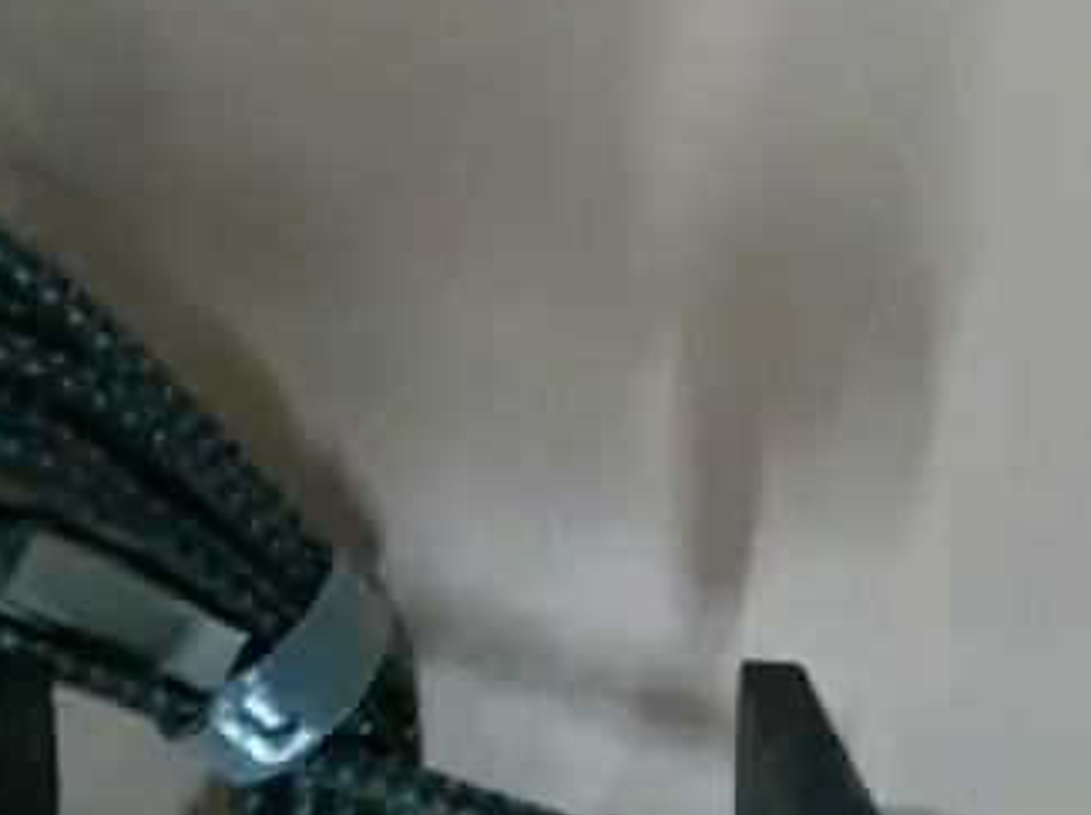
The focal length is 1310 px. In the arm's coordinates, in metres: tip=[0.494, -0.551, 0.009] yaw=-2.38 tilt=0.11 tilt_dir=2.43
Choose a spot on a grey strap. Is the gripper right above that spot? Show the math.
Grey strap: pixel (300, 679)
Spot straight below the gripper: (406, 664)
Offset right in the picture ≈ -0.011 m
Offset up in the picture ≈ 0.006 m
Picture right, in the arm's axes = (cos(yaw), sin(yaw)) = (cos(-2.38), sin(-2.38)) = (-0.724, -0.690)
Picture up, in the arm's axes = (-sin(yaw), cos(yaw)) = (0.690, -0.724)
Move = offset right × picture right + offset up × picture up = -0.011 × (-0.724, -0.690) + 0.006 × (0.690, -0.724) = (0.012, 0.003) m
Goal = tip + move = (0.494, -0.551) + (0.012, 0.003) = (0.506, -0.548) m
Length of the move = √(0.012² + 0.003²) = 0.012 m
Lined up (within 0.02 m)? 0.012 < 0.02, so yes
